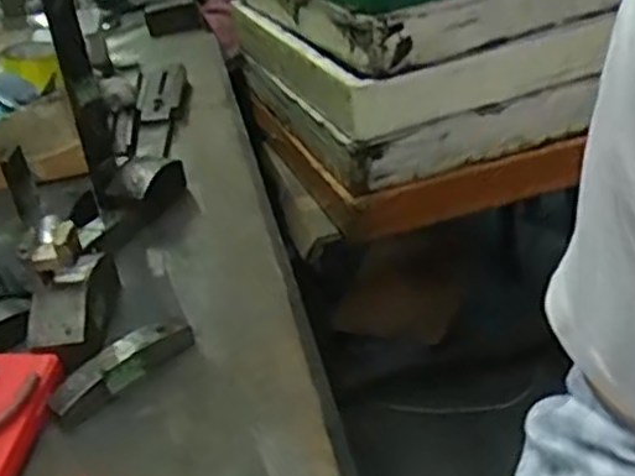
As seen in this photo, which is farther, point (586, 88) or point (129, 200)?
point (586, 88)

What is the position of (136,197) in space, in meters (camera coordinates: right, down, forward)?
(-0.203, -0.045, 0.914)

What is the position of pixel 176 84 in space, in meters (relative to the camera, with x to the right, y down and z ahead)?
(-0.217, -0.232, 1.265)

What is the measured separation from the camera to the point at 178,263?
2.836 feet

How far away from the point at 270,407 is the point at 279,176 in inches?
35.11

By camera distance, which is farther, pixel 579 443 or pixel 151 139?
pixel 151 139

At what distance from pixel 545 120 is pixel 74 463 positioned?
38.50 inches

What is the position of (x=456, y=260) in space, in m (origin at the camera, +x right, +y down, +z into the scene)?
(0.288, 0.050, 1.743)

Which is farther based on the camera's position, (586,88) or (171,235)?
(586,88)

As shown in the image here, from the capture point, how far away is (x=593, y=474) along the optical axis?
37.6cm

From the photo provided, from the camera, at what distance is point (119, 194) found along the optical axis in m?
0.91

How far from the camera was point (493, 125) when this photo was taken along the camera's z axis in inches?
51.64

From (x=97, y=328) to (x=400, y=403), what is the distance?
44.44 inches

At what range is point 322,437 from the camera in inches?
24.76

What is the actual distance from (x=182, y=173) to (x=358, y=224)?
39.1 cm

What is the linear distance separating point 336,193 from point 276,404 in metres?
0.71

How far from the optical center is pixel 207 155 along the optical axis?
1078 millimetres

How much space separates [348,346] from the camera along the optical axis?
1.77 meters

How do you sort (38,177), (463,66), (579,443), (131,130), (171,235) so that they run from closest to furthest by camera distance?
(579,443), (171,235), (38,177), (131,130), (463,66)

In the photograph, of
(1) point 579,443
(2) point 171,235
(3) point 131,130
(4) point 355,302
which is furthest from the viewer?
(4) point 355,302

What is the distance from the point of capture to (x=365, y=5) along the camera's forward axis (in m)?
1.19

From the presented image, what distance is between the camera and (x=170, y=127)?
114.2cm

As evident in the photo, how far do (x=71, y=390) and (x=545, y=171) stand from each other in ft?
3.14
